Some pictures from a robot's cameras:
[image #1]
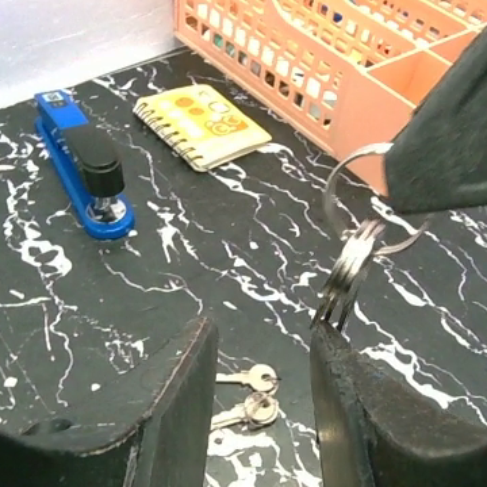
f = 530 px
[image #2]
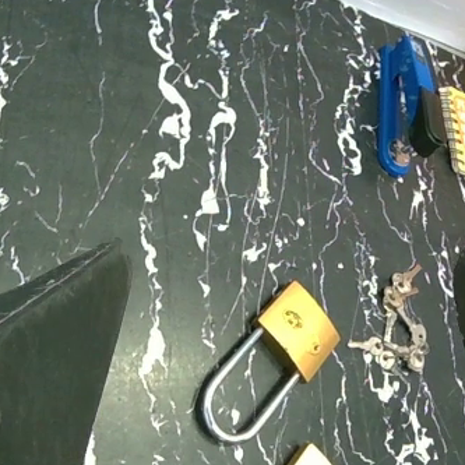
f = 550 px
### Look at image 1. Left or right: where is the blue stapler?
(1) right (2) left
(2) left

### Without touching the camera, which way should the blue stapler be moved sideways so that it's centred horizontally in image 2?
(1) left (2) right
(1) left

